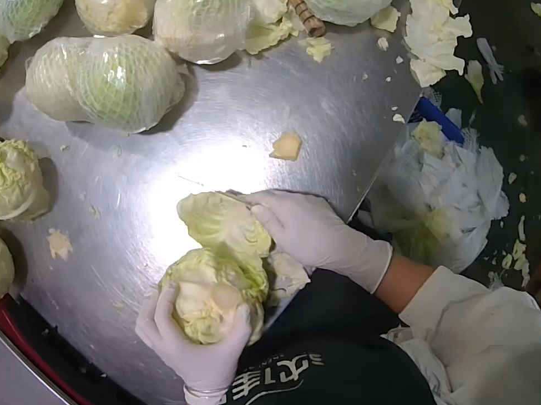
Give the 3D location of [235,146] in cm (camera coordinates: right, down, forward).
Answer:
(-4.5, -7.3, 44.0)

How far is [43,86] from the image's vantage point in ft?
1.087

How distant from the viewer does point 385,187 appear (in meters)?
0.974

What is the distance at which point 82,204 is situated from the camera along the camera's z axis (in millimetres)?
432

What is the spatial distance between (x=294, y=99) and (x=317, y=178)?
10.9 cm

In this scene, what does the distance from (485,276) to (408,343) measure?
1279 mm

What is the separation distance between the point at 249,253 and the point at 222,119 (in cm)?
17.8

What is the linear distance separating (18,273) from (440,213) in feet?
3.305

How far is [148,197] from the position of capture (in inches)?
17.07

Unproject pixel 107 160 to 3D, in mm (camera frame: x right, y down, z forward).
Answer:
(-224, -57, 433)

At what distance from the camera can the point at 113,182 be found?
1.425 ft

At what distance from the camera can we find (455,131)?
0.961 metres

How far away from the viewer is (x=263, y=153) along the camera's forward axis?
442mm

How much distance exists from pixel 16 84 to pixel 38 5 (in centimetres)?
15.2

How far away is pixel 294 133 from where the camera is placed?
16.83 inches

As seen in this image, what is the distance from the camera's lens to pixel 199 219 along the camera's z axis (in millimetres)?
416

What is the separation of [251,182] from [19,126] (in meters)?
0.384

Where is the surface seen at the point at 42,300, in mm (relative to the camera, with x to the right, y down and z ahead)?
(-348, 165, 432)
